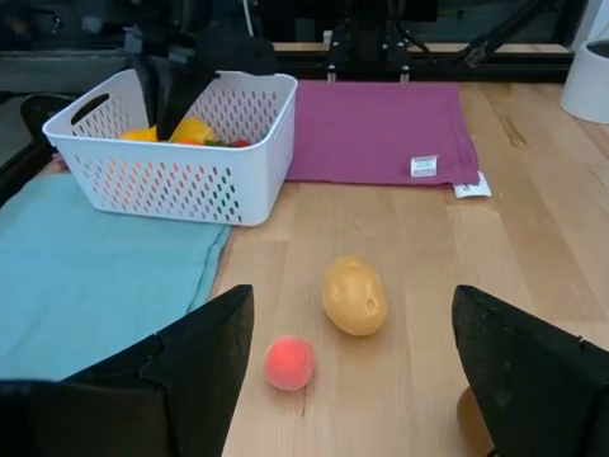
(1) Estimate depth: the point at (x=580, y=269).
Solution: 31.3 centimetres
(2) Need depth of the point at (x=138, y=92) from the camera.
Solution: 44.4 centimetres
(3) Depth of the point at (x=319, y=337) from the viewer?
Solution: 27.8 centimetres
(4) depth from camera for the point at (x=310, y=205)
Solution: 38.8 centimetres
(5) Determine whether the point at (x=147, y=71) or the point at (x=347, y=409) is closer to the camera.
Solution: the point at (x=347, y=409)
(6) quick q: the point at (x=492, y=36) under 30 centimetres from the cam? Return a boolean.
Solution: false
